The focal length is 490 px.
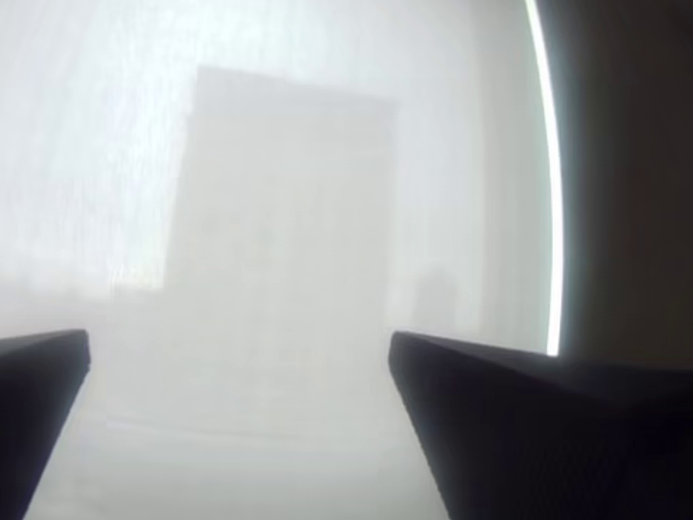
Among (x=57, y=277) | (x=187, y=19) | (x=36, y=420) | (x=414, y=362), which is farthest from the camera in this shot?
(x=187, y=19)

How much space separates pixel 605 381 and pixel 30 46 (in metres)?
0.814

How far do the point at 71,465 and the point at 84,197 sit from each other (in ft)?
1.234

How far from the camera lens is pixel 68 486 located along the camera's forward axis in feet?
1.743

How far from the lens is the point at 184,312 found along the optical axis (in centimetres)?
62.0

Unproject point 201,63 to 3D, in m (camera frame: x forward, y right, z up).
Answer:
(0.668, -0.210, 0.298)

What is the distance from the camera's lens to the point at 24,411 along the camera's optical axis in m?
0.065

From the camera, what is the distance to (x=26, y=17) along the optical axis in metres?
0.585

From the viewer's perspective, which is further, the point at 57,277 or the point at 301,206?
the point at 301,206

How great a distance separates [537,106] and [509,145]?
12.4 centimetres

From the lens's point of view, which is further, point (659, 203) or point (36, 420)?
point (659, 203)

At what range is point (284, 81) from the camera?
70.3 centimetres

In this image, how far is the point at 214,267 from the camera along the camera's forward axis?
639 millimetres

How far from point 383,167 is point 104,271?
433 mm

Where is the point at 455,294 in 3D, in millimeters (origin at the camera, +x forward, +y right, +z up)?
(744, 170, -54)

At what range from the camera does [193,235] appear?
0.635 metres

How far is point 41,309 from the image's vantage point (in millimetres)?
555

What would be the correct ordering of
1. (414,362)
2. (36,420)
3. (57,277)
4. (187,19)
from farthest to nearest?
(187,19)
(57,277)
(414,362)
(36,420)

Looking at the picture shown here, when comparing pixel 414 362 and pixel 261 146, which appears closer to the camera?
pixel 414 362

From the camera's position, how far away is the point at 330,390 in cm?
66.7

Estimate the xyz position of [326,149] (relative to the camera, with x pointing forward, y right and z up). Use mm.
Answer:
(710, -27, 163)

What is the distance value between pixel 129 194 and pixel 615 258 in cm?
74.2

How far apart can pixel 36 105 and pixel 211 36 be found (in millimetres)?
294
